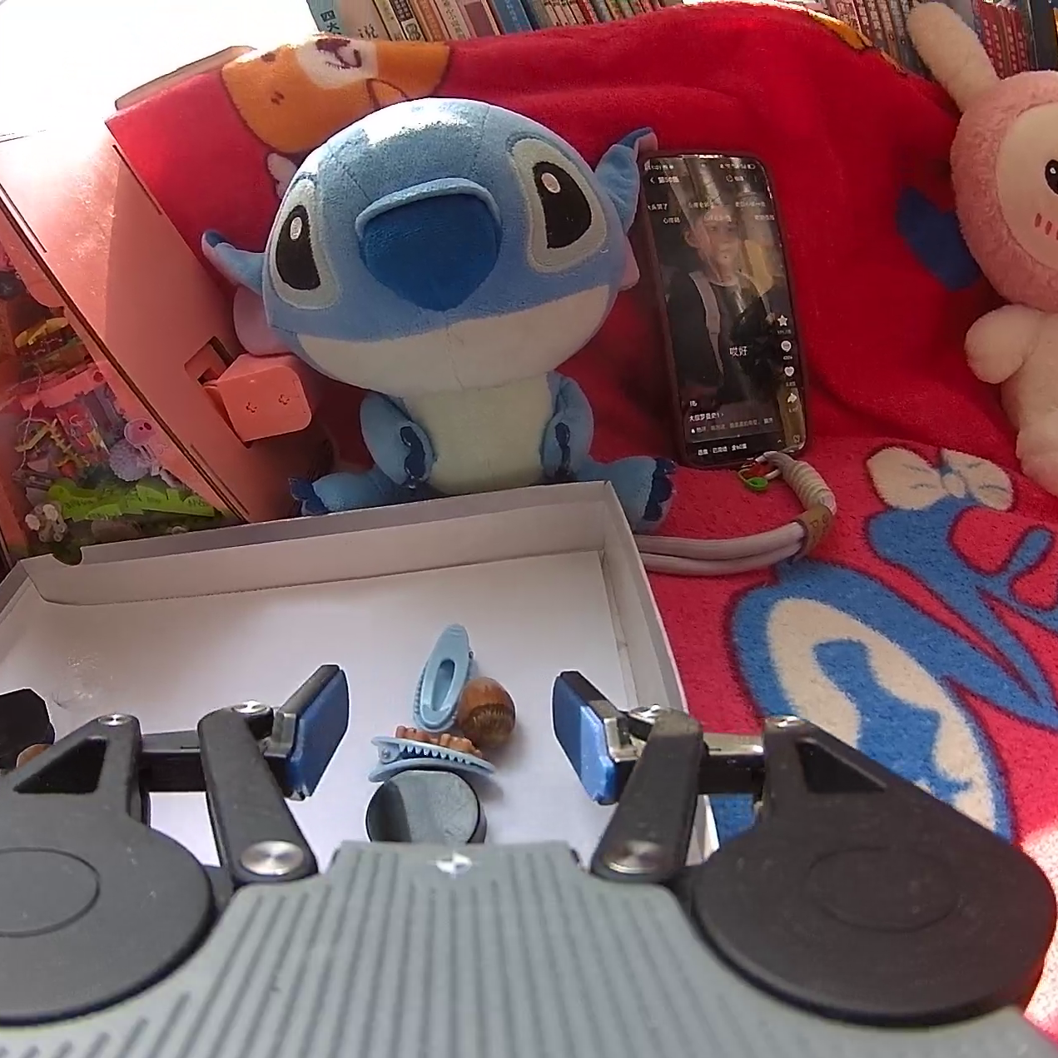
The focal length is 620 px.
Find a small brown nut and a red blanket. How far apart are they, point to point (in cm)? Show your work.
Small brown nut: pixel (484, 715), depth ≈ 17.7 cm
Red blanket: pixel (956, 618), depth ≈ 17.8 cm
Gap in the image plane ≈ 18.4 cm
Depth gap = 17.8 - 17.7 = 0.1 cm
Distance = √(gap in the image plane² + depth gap²) = √(18.4² + 0.1²) = 18.4 cm
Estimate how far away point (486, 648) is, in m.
0.217
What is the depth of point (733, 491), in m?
0.268
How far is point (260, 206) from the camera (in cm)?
28.2
